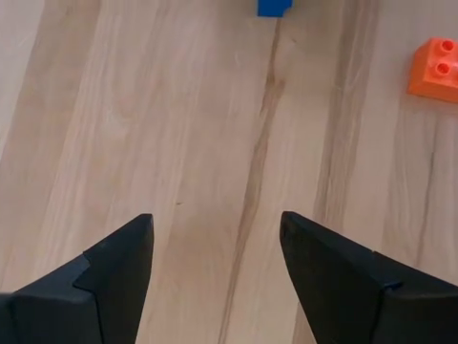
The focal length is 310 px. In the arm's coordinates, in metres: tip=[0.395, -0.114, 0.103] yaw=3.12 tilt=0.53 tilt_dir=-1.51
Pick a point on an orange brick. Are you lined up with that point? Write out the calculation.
Orange brick: pixel (451, 63)
Spot straight below the gripper: (210, 231)
Error right in the image ≈ 0.155 m
Error up in the image ≈ 0.105 m
Image right, in the arm's axes = (cos(yaw), sin(yaw)) = (cos(3.12), sin(3.12)) = (-1.000, 0.022)
Image up, in the arm's axes = (-sin(yaw), cos(yaw)) = (-0.022, -1.000)
Move = error right × image right + error up × image up = 0.155 × (-1.000, 0.022) + 0.105 × (-0.022, -1.000) = (-0.157, -0.102) m
Goal = tip + move = (0.395, -0.114) + (-0.157, -0.102) = (0.238, -0.216) m
Distance to move = √((-0.157)² + (-0.102)²) = 0.187 m
Lined up (within 0.02 m)? 0.187 ≥ 0.02, so no
